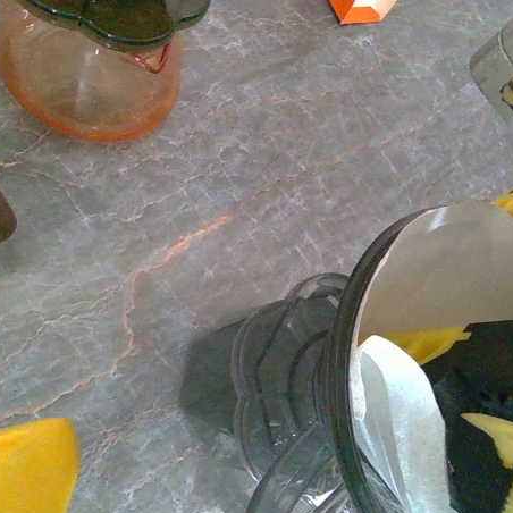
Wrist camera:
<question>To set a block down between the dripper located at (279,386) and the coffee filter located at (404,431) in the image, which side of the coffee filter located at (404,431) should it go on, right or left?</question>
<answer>left</answer>
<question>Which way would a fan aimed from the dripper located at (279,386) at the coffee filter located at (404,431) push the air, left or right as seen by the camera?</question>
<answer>right</answer>
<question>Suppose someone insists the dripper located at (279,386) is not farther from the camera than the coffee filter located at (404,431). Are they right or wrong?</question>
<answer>wrong</answer>
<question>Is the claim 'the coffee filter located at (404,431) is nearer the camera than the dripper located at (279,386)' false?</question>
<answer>no</answer>
